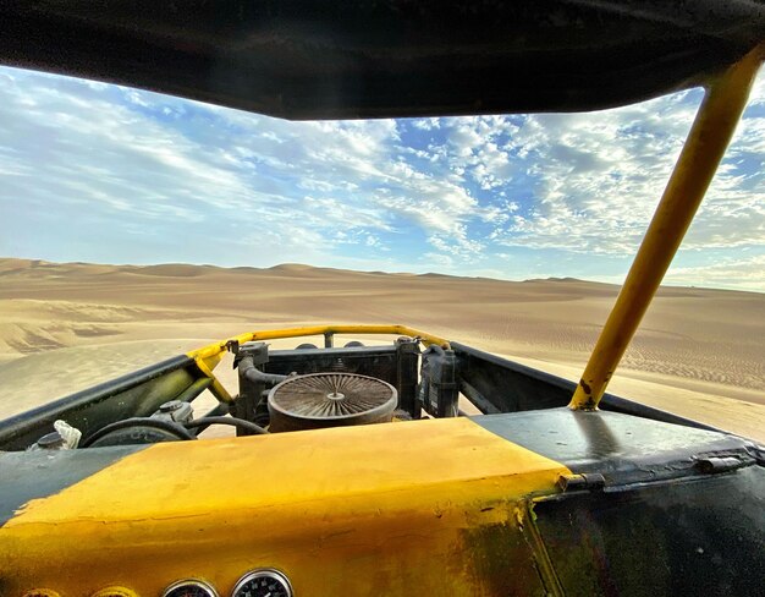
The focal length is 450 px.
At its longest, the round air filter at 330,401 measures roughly 0.36 meters.
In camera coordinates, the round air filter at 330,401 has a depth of 1.26 meters.
